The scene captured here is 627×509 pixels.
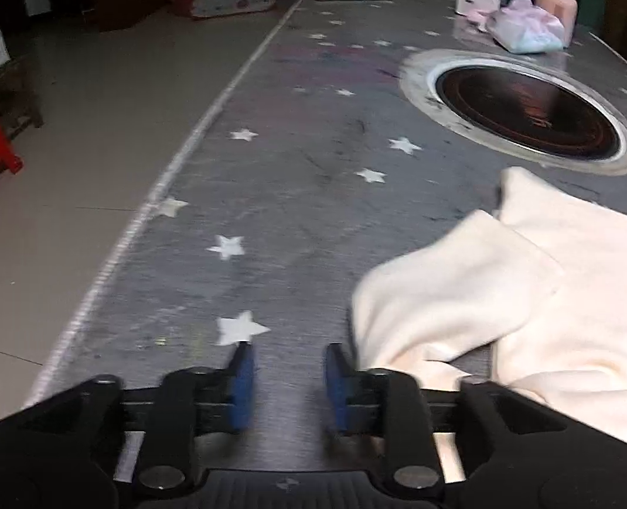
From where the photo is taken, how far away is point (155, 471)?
0.061 meters

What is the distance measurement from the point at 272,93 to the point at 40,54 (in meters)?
3.443

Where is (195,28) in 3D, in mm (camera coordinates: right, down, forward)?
(-844, -1653, 2785)

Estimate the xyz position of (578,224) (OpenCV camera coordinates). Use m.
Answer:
(0.198, -0.021, 0.282)

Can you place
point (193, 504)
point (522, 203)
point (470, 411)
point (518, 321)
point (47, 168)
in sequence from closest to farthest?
point (193, 504)
point (470, 411)
point (518, 321)
point (522, 203)
point (47, 168)

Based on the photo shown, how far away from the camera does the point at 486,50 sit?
0.578 metres

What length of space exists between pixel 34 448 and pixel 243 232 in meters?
0.228

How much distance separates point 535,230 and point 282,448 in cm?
21.8

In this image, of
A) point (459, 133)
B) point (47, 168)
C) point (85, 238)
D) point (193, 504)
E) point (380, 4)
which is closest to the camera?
point (193, 504)

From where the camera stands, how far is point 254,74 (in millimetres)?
477

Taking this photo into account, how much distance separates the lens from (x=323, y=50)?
1.772 ft

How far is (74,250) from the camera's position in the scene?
1199 millimetres

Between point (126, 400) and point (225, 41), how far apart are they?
2838 millimetres

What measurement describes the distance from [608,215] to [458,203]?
0.133 m

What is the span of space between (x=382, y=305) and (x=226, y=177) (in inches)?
7.20

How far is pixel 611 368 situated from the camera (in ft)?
0.649

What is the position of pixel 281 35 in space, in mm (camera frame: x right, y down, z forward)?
(-44, -325, 588)

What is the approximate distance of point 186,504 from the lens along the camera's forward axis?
55 mm

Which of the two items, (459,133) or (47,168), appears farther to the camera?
(47,168)

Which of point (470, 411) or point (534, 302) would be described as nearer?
point (470, 411)

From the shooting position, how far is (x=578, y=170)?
0.351 metres

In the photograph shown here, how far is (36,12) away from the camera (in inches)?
132.91

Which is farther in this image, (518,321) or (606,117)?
(606,117)
